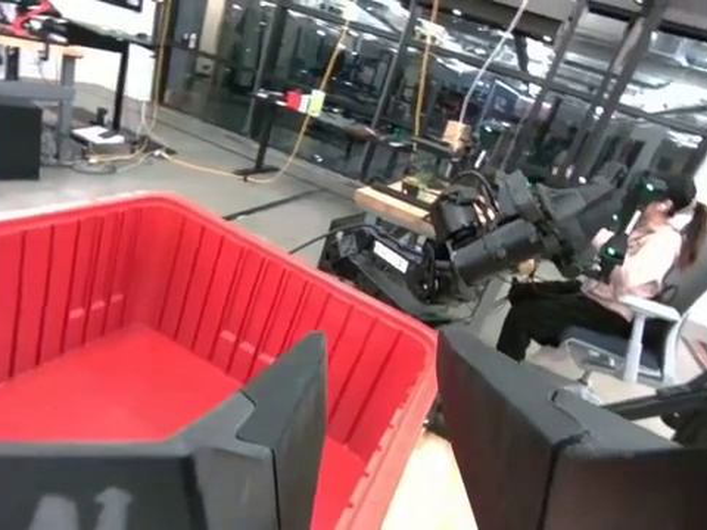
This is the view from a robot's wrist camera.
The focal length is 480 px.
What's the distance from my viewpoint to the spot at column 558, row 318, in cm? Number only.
223.2
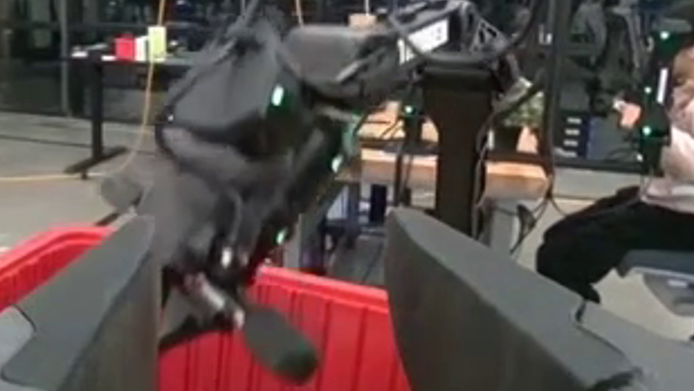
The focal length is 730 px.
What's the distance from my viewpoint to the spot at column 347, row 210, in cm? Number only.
328.0
